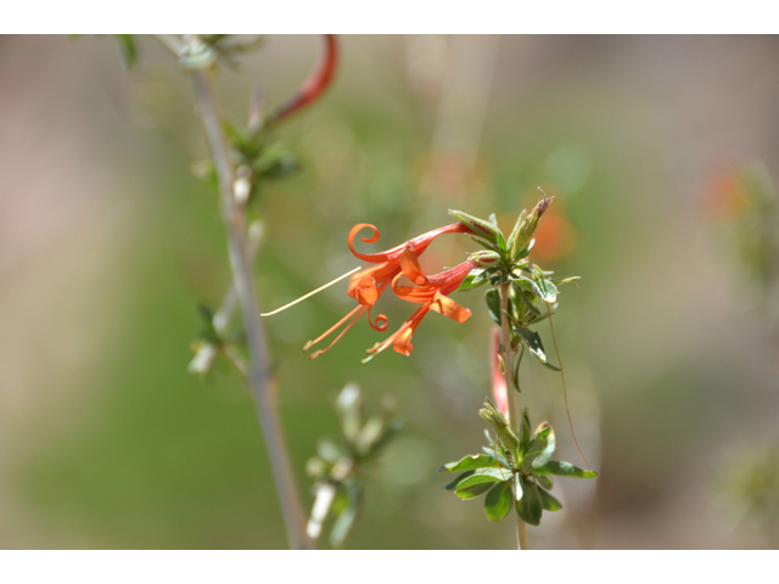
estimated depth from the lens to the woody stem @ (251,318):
20.9 cm
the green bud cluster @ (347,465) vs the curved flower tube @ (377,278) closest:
the curved flower tube
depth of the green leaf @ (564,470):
14.7 cm
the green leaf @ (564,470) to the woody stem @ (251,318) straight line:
9.6 cm
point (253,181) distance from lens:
21.3 cm
